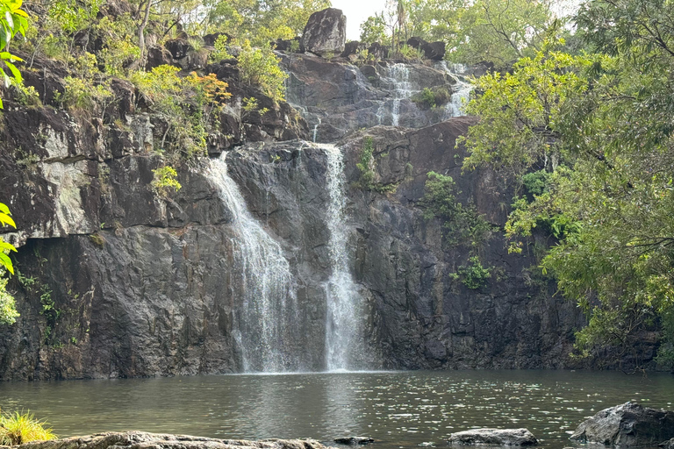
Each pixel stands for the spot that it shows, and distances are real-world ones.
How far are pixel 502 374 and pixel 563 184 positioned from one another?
12.5 metres

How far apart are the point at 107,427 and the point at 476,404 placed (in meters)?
9.40

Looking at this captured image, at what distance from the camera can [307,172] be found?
3775 cm

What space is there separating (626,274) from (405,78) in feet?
118

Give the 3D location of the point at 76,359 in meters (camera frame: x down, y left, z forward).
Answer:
(5.85, 11.23, 29.12)

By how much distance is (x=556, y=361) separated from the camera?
114ft

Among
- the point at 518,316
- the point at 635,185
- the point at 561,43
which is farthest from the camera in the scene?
the point at 518,316

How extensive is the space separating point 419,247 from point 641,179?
2311 cm

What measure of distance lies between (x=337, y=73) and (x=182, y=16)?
736 inches

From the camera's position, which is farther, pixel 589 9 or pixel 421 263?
pixel 421 263

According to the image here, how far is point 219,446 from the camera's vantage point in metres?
7.51

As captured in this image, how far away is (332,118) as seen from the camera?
148 ft

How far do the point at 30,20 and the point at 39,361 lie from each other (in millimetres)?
16607

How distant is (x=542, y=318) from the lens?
116ft

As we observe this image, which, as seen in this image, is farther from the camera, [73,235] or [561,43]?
[73,235]

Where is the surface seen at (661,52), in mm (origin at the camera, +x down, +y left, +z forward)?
(-3577, -6726, 14000)

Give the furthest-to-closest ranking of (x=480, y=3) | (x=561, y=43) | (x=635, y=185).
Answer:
(x=480, y=3) > (x=561, y=43) > (x=635, y=185)

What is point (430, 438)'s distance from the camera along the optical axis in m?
12.6

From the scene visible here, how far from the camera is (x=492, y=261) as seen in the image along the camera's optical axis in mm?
36938

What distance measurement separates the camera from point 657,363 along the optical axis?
31.9 meters

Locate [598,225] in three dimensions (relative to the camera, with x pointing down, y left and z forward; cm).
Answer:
(3, -591, 1523)

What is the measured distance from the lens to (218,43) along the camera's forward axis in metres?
43.5

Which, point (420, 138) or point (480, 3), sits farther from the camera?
point (480, 3)
